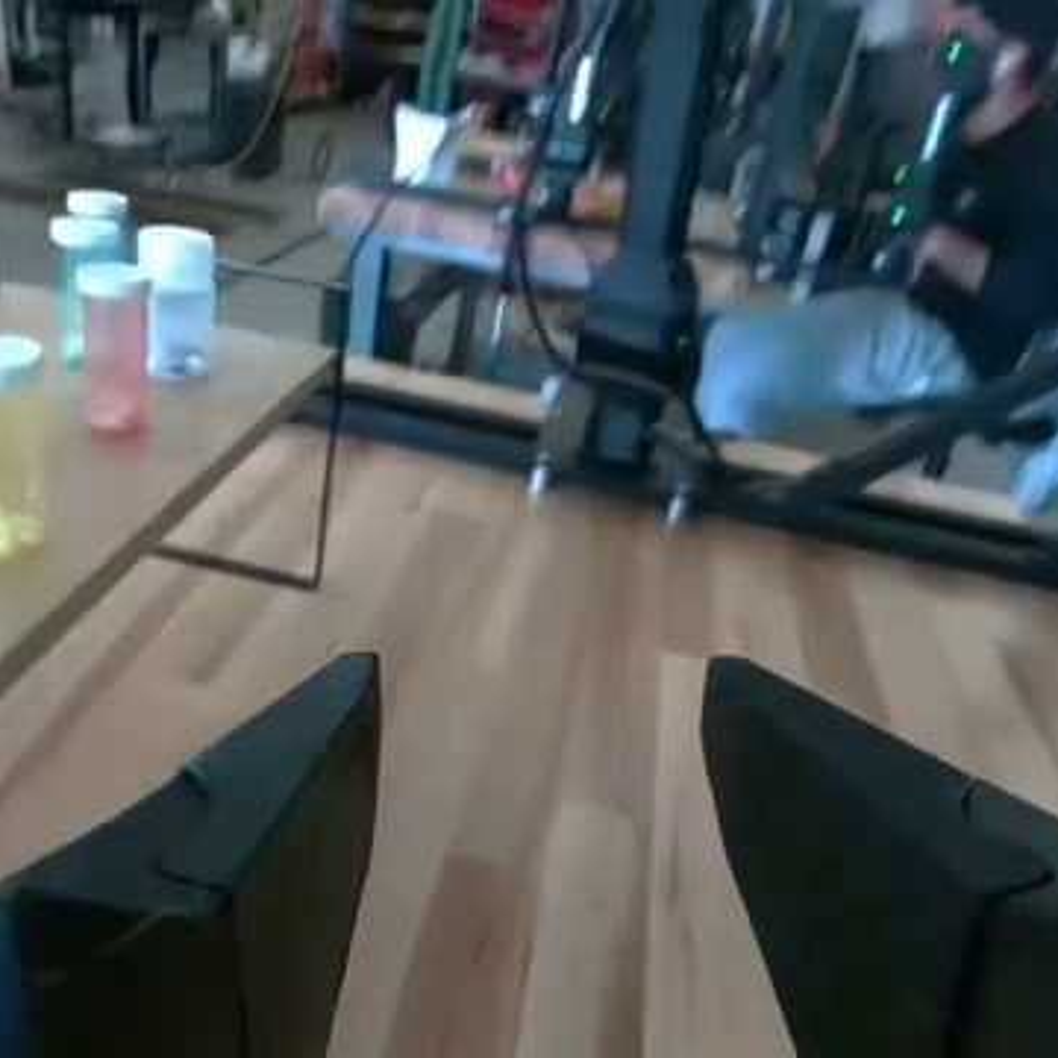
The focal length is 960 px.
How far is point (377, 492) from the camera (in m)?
0.692
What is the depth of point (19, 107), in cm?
492.9
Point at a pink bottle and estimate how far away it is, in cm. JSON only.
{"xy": [110, 283], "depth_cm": 34.0}
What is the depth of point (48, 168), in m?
4.608
